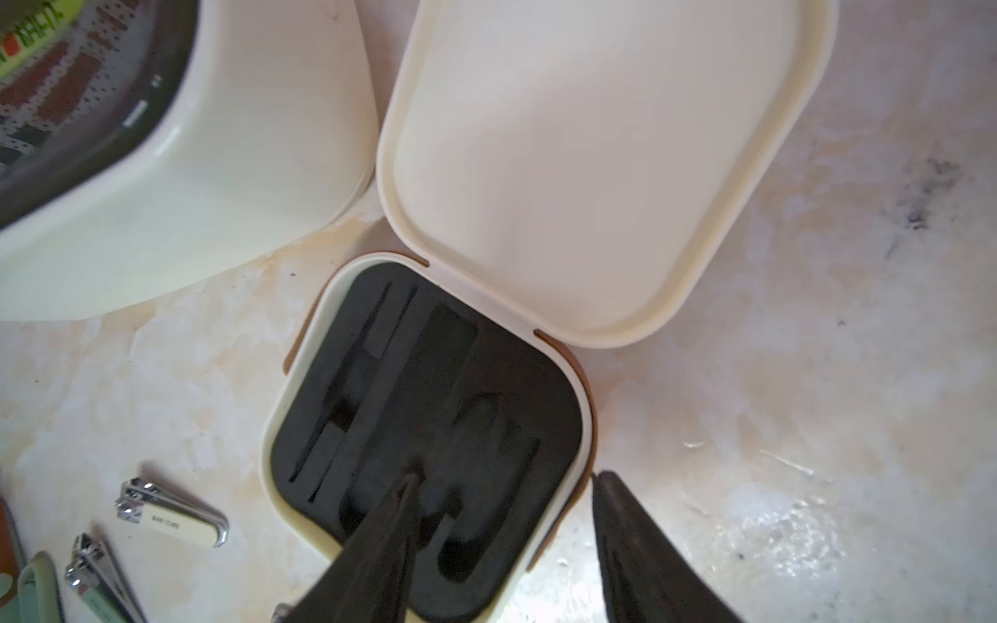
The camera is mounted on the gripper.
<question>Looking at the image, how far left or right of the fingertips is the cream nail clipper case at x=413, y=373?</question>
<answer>0.034m to the left to line up with the cream nail clipper case.</answer>
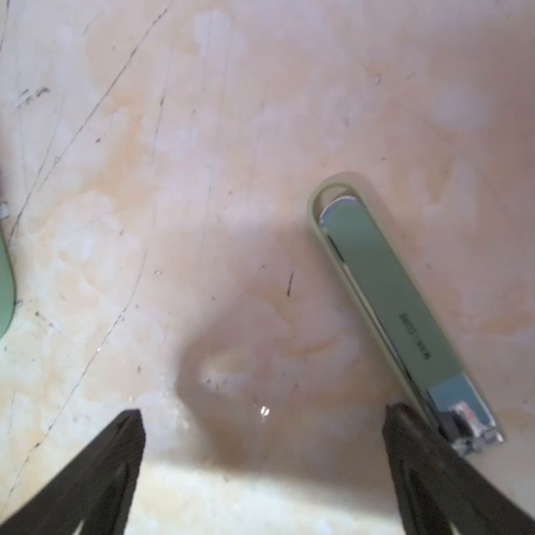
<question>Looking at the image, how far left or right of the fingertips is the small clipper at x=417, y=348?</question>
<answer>0.049m to the right to line up with the small clipper.</answer>
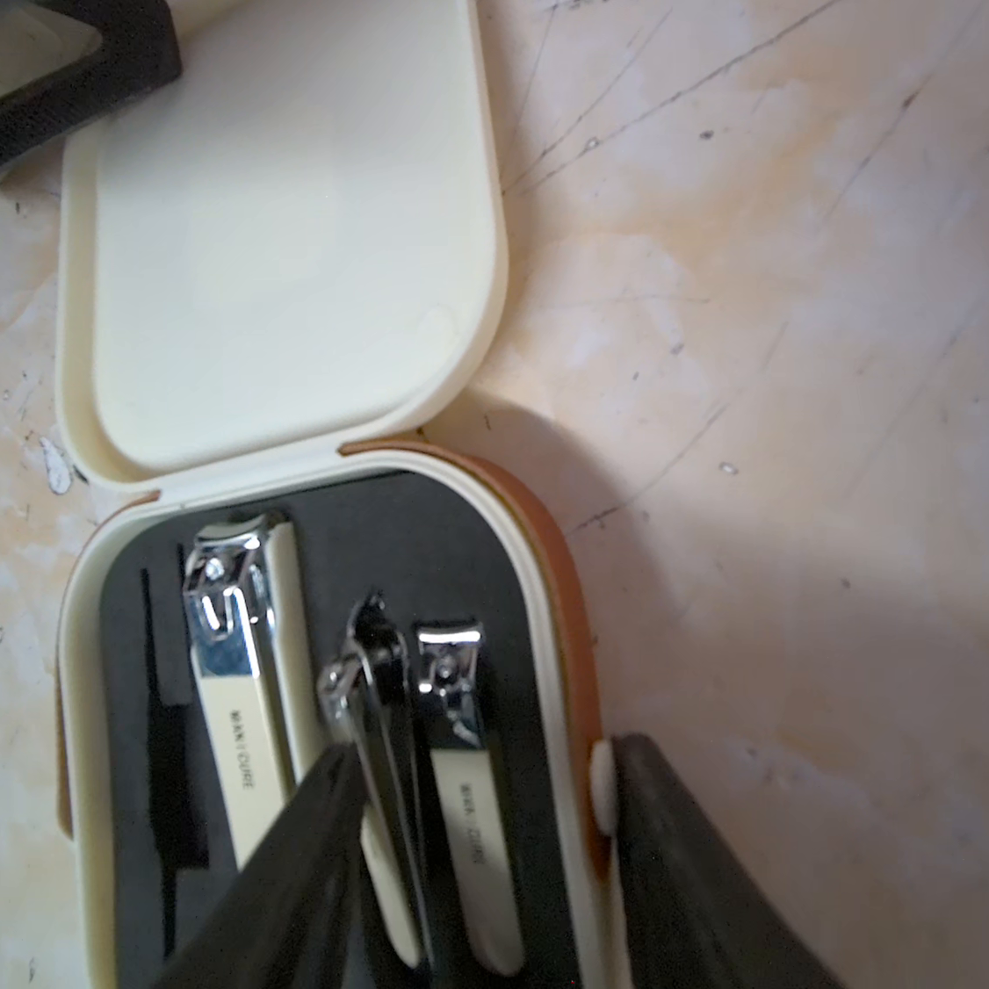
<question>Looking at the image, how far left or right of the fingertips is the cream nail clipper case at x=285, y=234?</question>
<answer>0.041m to the left to line up with the cream nail clipper case.</answer>
